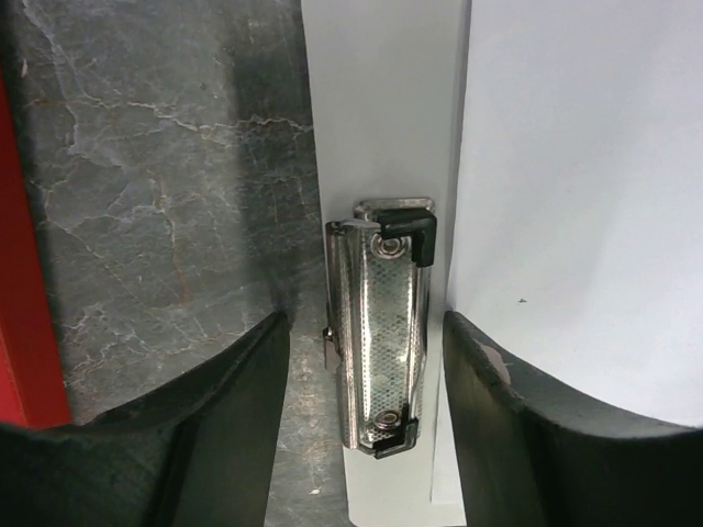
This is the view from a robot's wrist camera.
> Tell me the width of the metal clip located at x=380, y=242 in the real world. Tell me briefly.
Looks like 1.2 inches.
